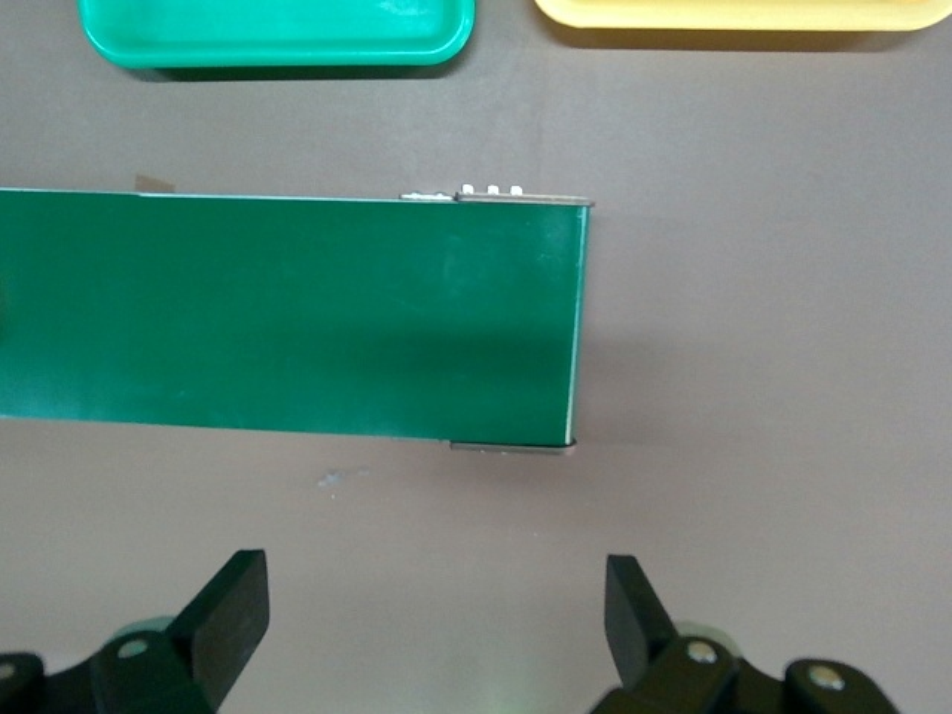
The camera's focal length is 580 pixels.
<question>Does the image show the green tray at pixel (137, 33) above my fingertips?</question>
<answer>yes</answer>
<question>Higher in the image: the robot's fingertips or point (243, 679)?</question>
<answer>the robot's fingertips</answer>
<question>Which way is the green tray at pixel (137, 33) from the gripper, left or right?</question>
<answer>left</answer>
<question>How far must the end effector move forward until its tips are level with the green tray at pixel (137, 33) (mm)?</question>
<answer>255mm</answer>
